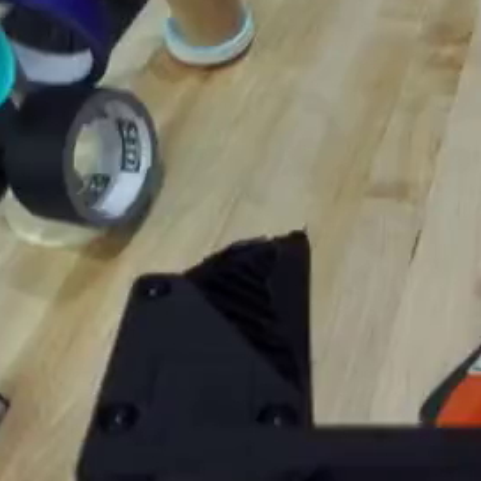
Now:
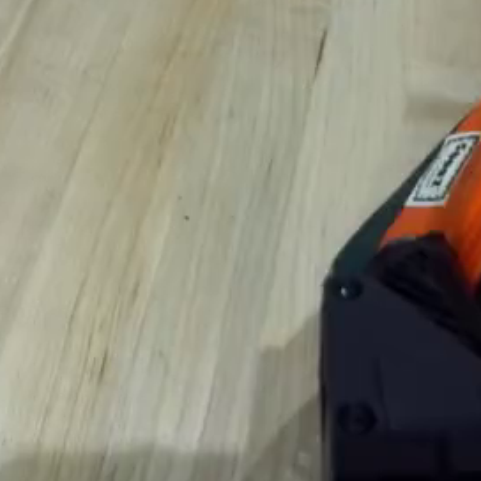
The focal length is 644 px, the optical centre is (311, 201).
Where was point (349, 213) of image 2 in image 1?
[426, 365]
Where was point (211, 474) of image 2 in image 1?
out of view
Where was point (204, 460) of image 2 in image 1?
out of view
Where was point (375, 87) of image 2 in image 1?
[453, 273]
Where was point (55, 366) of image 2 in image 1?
hidden
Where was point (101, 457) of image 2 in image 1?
out of view
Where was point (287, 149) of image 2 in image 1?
[386, 317]
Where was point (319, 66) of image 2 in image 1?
[413, 256]
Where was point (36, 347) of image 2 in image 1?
hidden
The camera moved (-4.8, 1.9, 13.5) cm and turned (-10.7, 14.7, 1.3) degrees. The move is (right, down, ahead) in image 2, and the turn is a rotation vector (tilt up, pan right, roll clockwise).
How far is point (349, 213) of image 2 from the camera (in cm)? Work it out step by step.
Match in image 1: (426, 365)
Lens distortion: small
Corrected for the turn = (426, 365) rotated by (10.7, -14.7, -1.3) degrees = (260, 239)
Parallax in x = 260 − 349 = -89 px
Pixels from centre = 260 − 311 = -51 px
Depth = (focal length × move right − pixels from centre × move ahead) / parallax = (644 × (-4.8) − (-51) × 13.5) / (-89) = (-3091.2 − (-688.5)) / (-89) = -2402.7 / (-89) = 27.0 cm
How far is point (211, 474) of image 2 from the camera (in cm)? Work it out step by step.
Match in image 1: out of view, so can't triangulate
Estimated depth ≈ 22.5 cm
